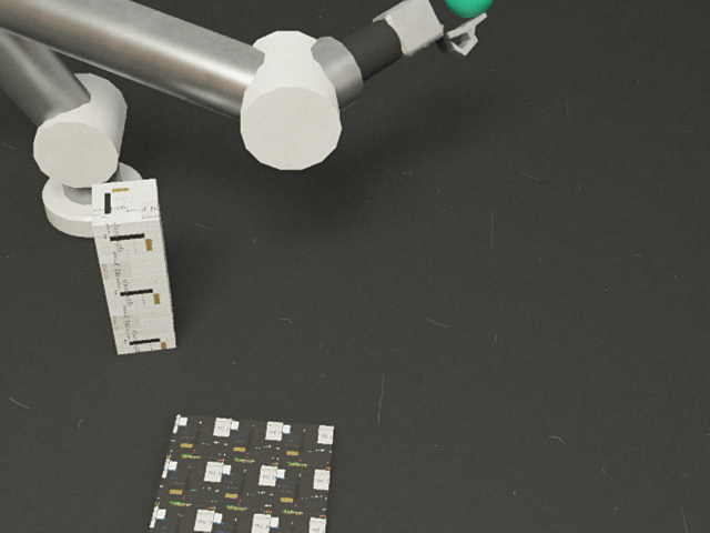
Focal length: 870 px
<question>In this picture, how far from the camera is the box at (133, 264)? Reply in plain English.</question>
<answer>That's 91.0 centimetres.</answer>
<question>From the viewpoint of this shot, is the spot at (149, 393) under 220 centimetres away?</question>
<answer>yes</answer>
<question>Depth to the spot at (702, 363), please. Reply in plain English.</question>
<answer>About 103.9 centimetres.</answer>
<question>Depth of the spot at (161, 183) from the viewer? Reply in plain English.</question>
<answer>Estimated at 123.0 centimetres.</answer>
